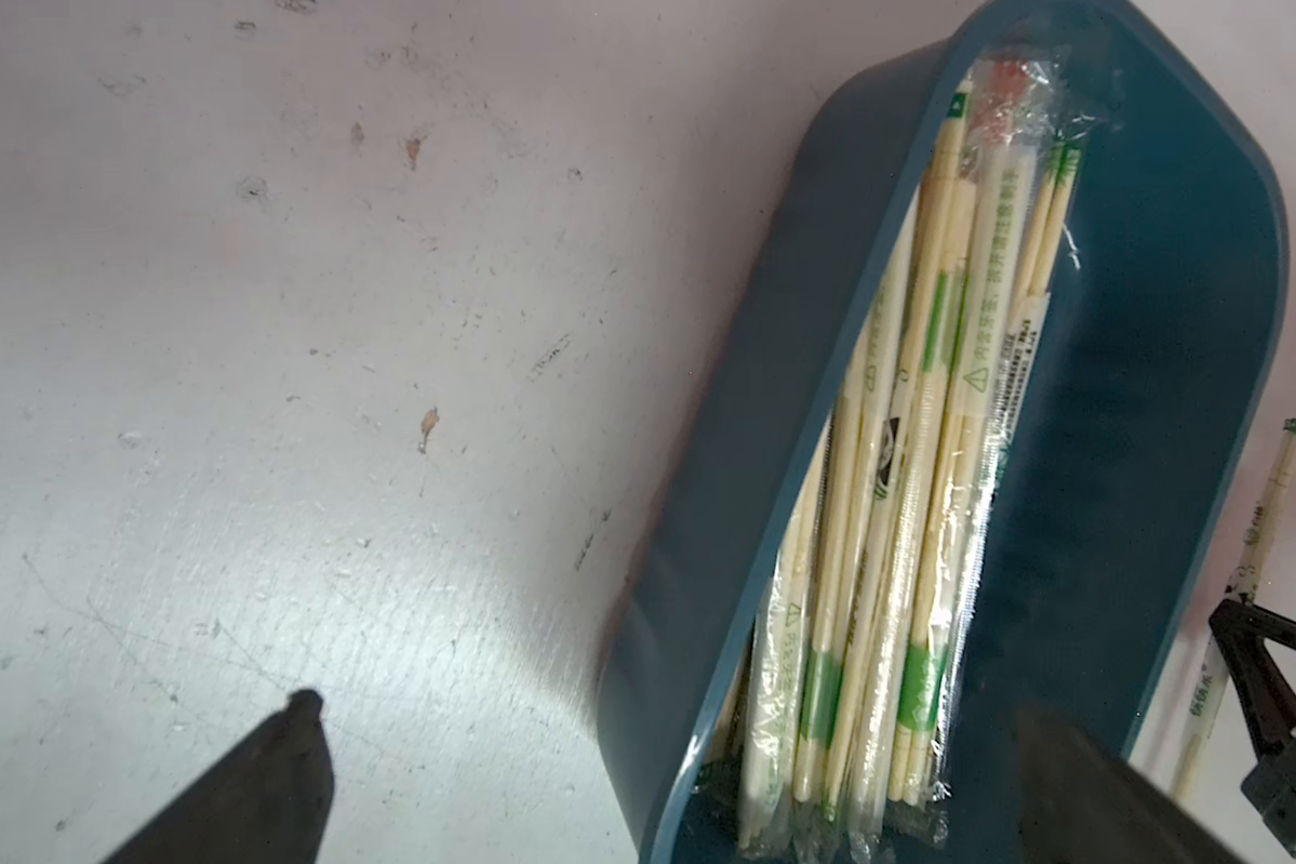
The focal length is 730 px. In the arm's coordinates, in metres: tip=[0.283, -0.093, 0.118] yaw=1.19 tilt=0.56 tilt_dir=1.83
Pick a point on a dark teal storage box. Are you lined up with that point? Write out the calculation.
Dark teal storage box: at (1166, 311)
Where the gripper would land: (478, 497)
Gap right in the picture ≈ 0.230 m
Gap up in the picture ≈ 0.037 m
Picture right, in the arm's axes = (cos(yaw), sin(yaw)) = (cos(1.19), sin(1.19)) = (0.372, 0.928)
Picture up, in the arm's axes = (-sin(yaw), cos(yaw)) = (-0.928, 0.372)
Move = gap right * picture right + gap up * picture up = 0.230 * (0.372, 0.928) + 0.037 * (-0.928, 0.372) = (0.051, 0.227) m
New position = tip + move = (0.283, -0.093) + (0.051, 0.227) = (0.334, 0.134) m
Distance to move = sqrt(0.051^2 + 0.227^2) = 0.233 m
Lined up (within 0.02 m)? 0.233 >= 0.02, so no
